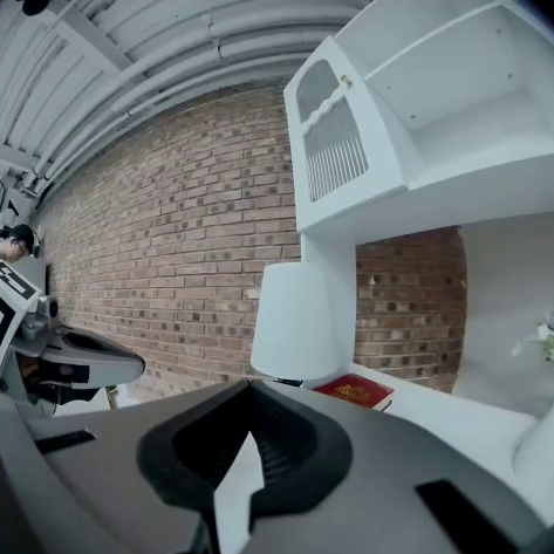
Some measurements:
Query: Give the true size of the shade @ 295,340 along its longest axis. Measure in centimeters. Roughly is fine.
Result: 18 centimeters
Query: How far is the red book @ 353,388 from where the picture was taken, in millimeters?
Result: 453 millimeters
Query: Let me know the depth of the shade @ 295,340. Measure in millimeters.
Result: 255 millimeters
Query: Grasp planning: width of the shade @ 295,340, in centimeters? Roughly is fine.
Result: 12 centimeters
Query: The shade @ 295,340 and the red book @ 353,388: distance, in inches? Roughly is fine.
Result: 15 inches
